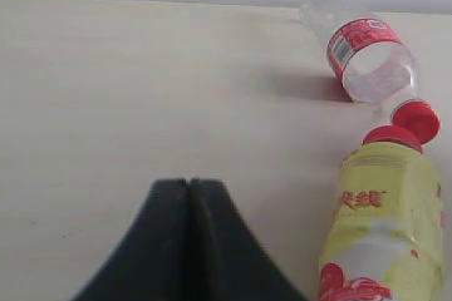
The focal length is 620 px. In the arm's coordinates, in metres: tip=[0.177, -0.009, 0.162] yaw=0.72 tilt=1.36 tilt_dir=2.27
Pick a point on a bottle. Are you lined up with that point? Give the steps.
Bottle: at (381, 265)
Going straight down, the gripper lands: below the picture
Error right in the picture ≈ 0.106 m
Error up in the picture ≈ 0.116 m
Picture right, in the arm's axes = (cos(yaw), sin(yaw)) = (cos(0.72), sin(0.72)) = (0.752, 0.659)
Picture up, in the arm's axes = (-sin(yaw), cos(yaw)) = (-0.659, 0.752)
Move = error right × picture right + error up × picture up = 0.106 × (0.752, 0.659) + 0.116 × (-0.659, 0.752) = (0.003, 0.157) m
Target = tip + move = (0.177, -0.009) + (0.003, 0.157) = (0.180, 0.148) m
Length of the move = √(0.003² + 0.157²) = 0.157 m
Lined up (within 0.02 m)? 0.157 ≥ 0.02, so no
